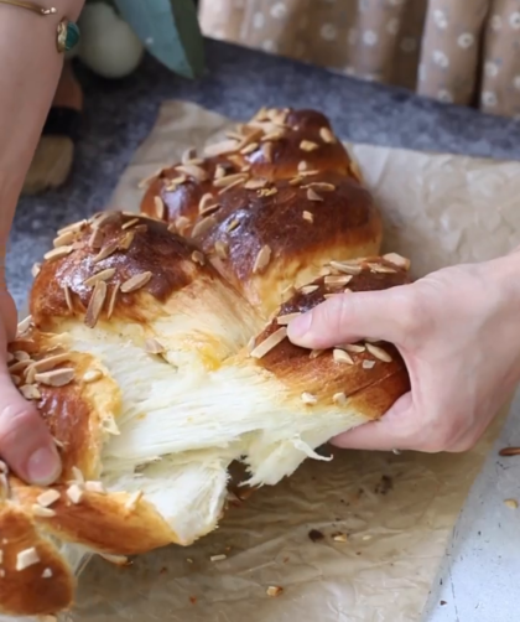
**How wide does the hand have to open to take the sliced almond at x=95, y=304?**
approx. 6 mm

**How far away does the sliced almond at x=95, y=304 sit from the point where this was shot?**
approx. 593 mm

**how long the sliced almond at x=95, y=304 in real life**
approx. 22 mm

